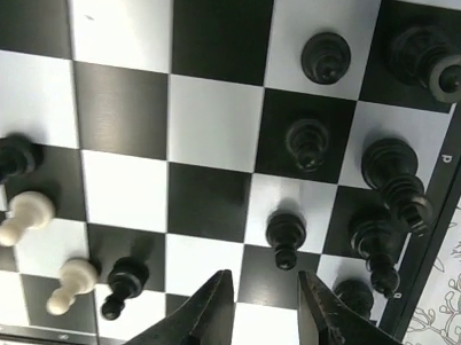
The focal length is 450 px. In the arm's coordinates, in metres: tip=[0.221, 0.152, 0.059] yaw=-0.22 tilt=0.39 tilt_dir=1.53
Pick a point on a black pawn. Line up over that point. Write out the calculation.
Black pawn: pixel (287, 237)
Spot straight below the gripper: (267, 243)
Offset right in the image: about 0.007 m
Offset up in the image: about 0.004 m
Image right, in the arm's axes = (cos(yaw), sin(yaw)) = (cos(-0.22), sin(-0.22)) = (0.976, -0.218)
Image up, in the arm's axes = (-sin(yaw), cos(yaw)) = (0.218, 0.976)
Move = offset right * image right + offset up * image up = 0.007 * (0.976, -0.218) + 0.004 * (0.218, 0.976) = (0.008, 0.002) m
Target = tip + move = (0.221, 0.152) + (0.008, 0.002) = (0.229, 0.154) m
Length of the move = sqrt(0.008^2 + 0.002^2) = 0.008 m
Lined up to begin with (within 0.02 m)? 0.008 < 0.02, so yes
